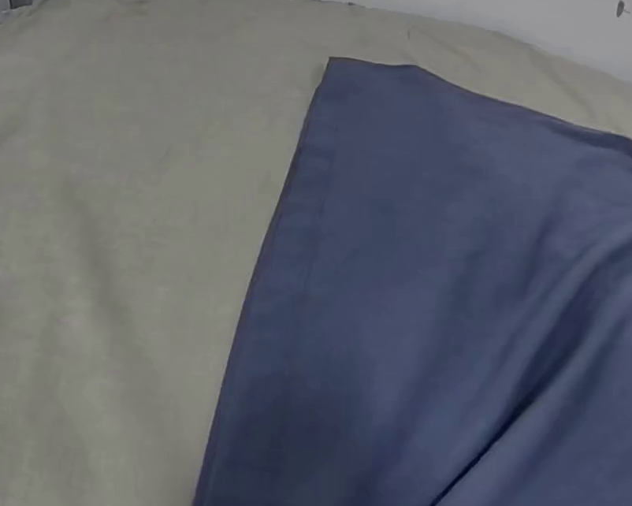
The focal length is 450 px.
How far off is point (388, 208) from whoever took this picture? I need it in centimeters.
I'd say 25.2 cm.
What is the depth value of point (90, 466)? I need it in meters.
The depth is 0.124 m.
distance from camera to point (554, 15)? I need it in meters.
The depth is 0.938 m.
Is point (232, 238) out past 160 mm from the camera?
Yes.
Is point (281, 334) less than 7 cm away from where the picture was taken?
No.
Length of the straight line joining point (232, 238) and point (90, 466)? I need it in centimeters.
Looks like 12.6 cm.
